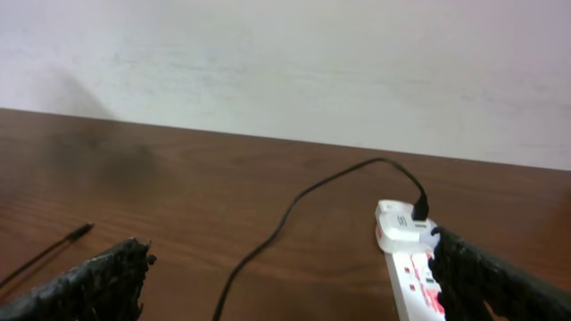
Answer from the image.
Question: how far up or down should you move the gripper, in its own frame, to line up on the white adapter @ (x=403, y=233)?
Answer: 0.150 m down

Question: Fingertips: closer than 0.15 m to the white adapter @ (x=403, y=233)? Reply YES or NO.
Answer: NO

